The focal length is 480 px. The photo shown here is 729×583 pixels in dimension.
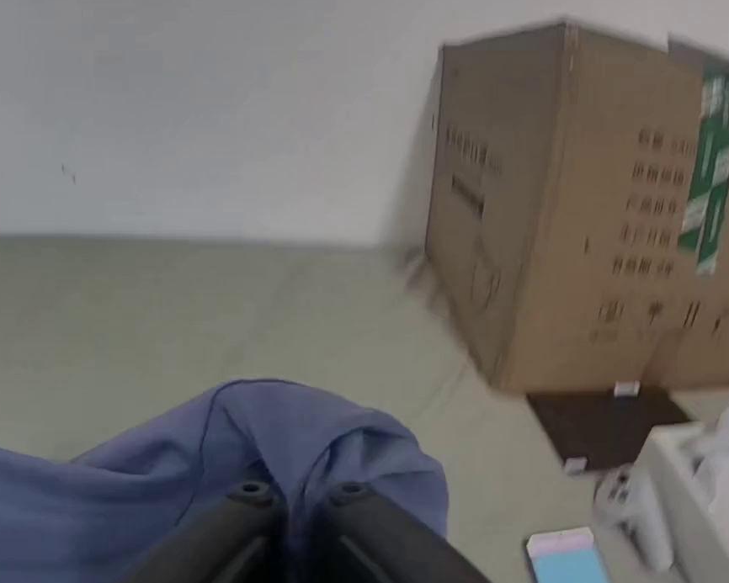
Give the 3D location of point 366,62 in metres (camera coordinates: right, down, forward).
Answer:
(0.016, -0.527, 1.024)

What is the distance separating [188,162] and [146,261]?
273 millimetres

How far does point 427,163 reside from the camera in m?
1.14

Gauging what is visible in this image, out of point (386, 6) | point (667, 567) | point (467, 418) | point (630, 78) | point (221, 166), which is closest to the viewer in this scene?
point (667, 567)

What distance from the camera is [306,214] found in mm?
1165

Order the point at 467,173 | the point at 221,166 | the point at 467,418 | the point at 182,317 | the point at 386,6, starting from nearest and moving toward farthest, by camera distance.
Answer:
the point at 467,418 < the point at 182,317 < the point at 467,173 < the point at 386,6 < the point at 221,166

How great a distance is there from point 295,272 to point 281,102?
0.41 meters

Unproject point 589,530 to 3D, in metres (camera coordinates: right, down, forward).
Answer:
(0.249, 0.256, 0.445)

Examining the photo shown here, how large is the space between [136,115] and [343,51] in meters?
0.52

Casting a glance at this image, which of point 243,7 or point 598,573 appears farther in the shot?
point 243,7

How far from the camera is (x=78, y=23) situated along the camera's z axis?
35.18 inches

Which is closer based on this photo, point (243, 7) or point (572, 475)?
point (572, 475)

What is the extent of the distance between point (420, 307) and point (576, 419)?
37.1 centimetres

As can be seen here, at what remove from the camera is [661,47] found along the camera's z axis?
0.48 metres

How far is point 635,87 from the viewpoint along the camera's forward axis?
1.638 ft

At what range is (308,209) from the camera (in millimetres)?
1159

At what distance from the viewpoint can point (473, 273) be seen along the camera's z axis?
32.09 inches

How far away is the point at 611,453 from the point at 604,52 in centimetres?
49.6

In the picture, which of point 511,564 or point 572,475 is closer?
point 511,564

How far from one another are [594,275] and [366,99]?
0.69m

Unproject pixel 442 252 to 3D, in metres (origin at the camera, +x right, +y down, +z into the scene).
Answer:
(0.170, -0.083, 1.031)

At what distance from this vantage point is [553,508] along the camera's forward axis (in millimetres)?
482

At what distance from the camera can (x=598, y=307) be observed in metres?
0.62
